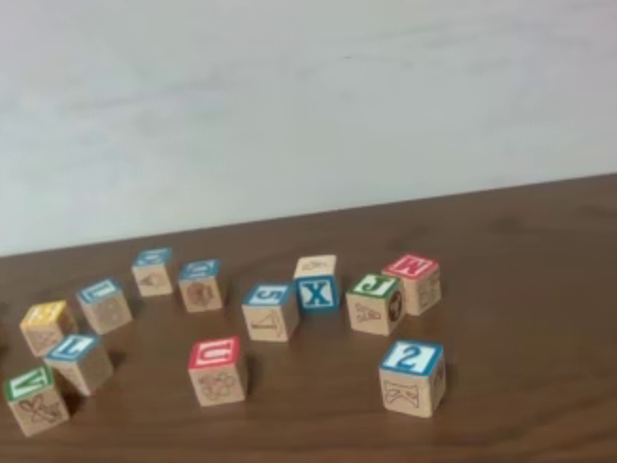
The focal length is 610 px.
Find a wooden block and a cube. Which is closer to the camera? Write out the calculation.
Wooden block: pixel (414, 361), depth ≈ 34.2 cm
Cube: pixel (217, 360), depth ≈ 38.0 cm
Compare the depths: 34.2 < 38.0
Closer: wooden block
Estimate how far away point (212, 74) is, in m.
0.561
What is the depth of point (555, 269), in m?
0.456
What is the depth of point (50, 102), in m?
0.586
